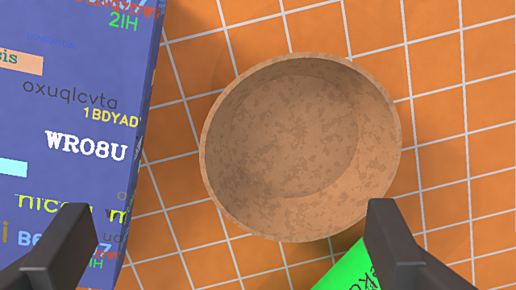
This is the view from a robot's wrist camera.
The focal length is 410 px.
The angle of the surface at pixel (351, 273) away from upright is 2 deg.
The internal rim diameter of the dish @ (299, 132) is 7.9 centimeters.
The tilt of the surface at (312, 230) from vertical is 27 deg.
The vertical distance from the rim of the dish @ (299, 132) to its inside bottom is 1.8 centimeters.
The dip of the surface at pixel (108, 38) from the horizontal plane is 0 deg.
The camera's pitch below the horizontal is 69 deg.
